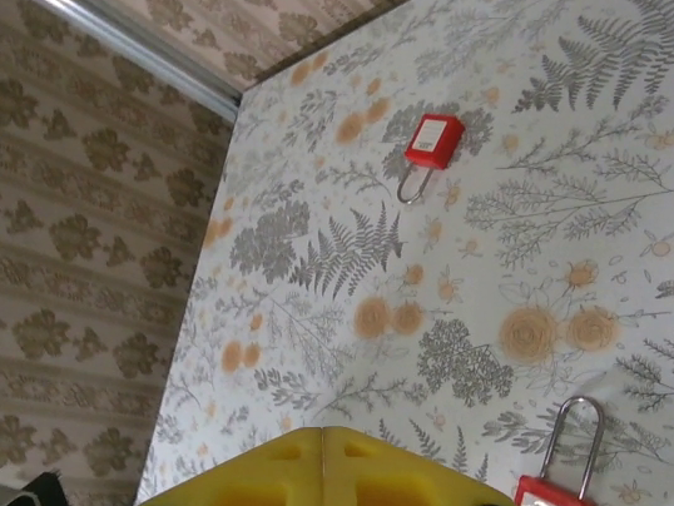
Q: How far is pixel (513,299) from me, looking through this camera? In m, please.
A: About 0.365 m
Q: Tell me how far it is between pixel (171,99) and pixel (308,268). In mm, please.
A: About 454 mm
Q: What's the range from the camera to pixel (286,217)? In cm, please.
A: About 60.5 cm
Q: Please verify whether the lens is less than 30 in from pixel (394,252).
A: Yes
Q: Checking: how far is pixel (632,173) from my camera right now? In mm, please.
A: About 339 mm
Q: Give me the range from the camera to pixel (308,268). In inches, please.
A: About 21.3 in
